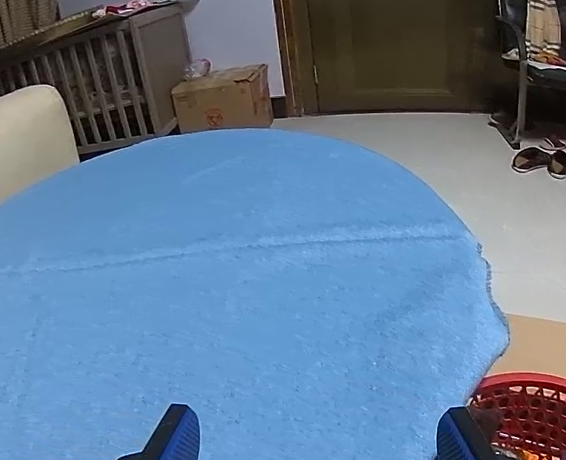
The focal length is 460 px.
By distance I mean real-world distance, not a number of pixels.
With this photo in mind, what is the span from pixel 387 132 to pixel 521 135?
713mm

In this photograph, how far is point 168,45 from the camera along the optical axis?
7.372ft

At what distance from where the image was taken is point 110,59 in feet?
6.51

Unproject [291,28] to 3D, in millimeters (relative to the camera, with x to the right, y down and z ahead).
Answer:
(31, -1155, 2429)

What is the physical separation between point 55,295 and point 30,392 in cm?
15.1

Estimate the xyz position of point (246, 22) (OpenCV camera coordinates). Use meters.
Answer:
(-0.220, -1.202, 2.440)

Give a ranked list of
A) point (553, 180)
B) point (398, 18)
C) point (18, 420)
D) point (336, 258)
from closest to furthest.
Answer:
1. point (18, 420)
2. point (336, 258)
3. point (553, 180)
4. point (398, 18)

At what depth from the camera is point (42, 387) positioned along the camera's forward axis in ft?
1.20

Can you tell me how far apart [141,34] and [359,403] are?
2096 mm

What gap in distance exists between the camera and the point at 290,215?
1.807ft

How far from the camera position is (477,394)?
352 millimetres

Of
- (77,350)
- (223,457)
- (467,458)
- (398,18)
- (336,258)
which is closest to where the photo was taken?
(467,458)

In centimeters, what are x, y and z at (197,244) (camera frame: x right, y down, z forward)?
(-9.9, 1.5, 52.7)

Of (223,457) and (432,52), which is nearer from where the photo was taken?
(223,457)

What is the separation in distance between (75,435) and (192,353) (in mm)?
125

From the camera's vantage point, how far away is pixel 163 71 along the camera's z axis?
86.93 inches

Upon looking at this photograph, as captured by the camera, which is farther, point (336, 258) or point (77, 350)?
point (336, 258)

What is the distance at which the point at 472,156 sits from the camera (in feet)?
6.66

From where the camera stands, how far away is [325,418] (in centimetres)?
30.4

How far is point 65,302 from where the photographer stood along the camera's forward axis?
473 millimetres

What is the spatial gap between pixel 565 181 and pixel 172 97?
6.381ft

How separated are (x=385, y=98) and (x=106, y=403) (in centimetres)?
257.9

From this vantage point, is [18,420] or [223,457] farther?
[18,420]
